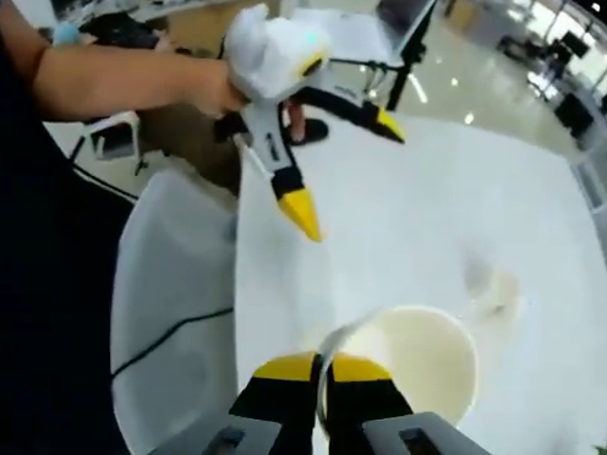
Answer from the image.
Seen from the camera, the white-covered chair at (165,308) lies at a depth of 29 cm.
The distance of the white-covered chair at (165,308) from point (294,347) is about 19 cm.
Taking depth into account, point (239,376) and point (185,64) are 41 cm apart.
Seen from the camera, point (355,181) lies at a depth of 48 cm.
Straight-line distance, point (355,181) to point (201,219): 29 cm.
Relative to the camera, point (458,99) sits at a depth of 217 cm.
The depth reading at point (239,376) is 33 cm.
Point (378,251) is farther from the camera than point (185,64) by 21 cm.
